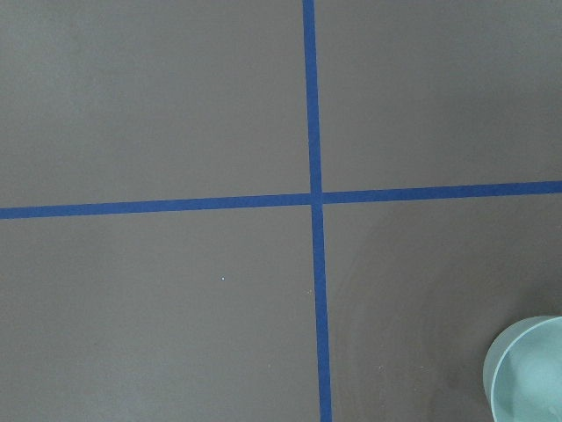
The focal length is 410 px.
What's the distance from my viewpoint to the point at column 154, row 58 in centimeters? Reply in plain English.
The point at column 154, row 58 has a depth from the camera of 37.0 cm.
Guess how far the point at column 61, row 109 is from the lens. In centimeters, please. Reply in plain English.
The estimated depth of the point at column 61, row 109 from the camera is 37.6 cm.
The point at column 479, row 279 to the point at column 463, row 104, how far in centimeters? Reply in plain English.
A string stretched from the point at column 479, row 279 to the point at column 463, row 104 would measure 15.0 cm.
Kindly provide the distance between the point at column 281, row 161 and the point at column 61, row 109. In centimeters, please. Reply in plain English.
As the crow flies, the point at column 281, row 161 to the point at column 61, row 109 is 21.0 cm.
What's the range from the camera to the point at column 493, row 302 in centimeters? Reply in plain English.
From where the picture was taken, the point at column 493, row 302 is about 34.6 cm away.
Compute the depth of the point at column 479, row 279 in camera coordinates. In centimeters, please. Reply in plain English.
Measured from the camera, the point at column 479, row 279 is 34.7 cm away.
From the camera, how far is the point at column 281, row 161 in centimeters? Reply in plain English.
The point at column 281, row 161 has a depth from the camera of 36.0 cm.
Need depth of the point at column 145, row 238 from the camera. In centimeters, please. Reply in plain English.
The depth of the point at column 145, row 238 is 36.9 cm.
